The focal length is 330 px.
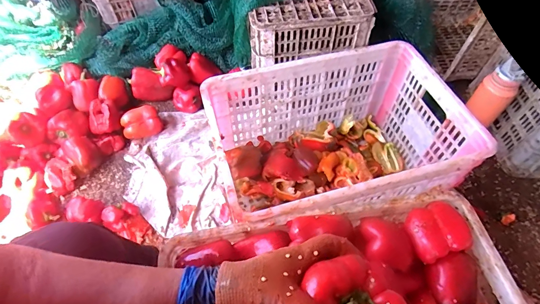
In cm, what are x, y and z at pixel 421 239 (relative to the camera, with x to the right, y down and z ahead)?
(23.7, 13.6, 50.8)

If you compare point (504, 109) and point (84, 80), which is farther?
point (84, 80)

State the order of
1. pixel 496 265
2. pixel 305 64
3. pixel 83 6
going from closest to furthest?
1. pixel 496 265
2. pixel 305 64
3. pixel 83 6

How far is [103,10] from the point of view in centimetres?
114.1

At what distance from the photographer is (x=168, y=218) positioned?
2.767 feet

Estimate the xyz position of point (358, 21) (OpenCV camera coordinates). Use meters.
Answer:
(0.240, -0.353, 0.885)

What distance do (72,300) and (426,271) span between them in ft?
1.595

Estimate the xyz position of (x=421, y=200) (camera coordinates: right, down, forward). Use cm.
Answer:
(25.6, 8.1, 55.1)

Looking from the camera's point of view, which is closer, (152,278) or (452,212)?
(152,278)

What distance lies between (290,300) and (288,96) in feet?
2.051

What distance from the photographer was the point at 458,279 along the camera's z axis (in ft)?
1.623

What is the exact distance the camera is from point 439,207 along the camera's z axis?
53.4cm

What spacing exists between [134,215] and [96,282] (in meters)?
0.578

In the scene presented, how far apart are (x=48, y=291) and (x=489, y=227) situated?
93.6cm

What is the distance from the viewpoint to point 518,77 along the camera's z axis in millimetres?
813

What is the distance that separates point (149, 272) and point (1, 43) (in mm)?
1224

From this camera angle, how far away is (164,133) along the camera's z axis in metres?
0.982

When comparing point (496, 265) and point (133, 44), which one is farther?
point (133, 44)

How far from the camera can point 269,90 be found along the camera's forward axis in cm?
79.3

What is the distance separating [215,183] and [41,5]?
916 millimetres

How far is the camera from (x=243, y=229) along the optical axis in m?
0.525

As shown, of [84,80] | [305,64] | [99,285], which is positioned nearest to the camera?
[99,285]

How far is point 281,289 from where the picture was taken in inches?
10.45
